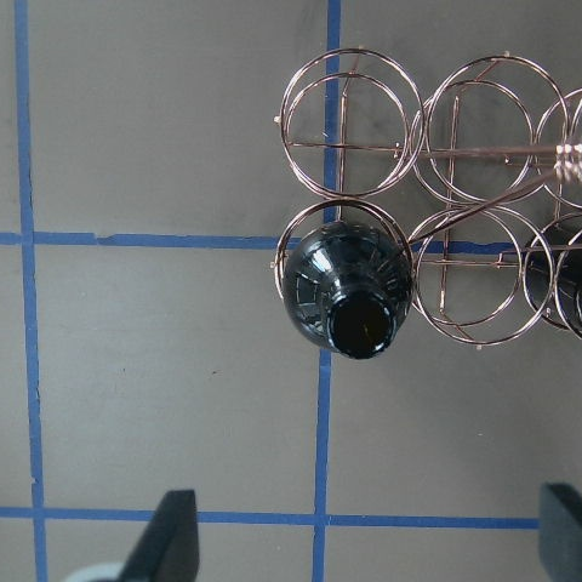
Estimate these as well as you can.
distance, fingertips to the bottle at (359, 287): 7.6 centimeters.
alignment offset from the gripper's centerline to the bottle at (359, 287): 0.1 centimeters right, 5.5 centimeters up.
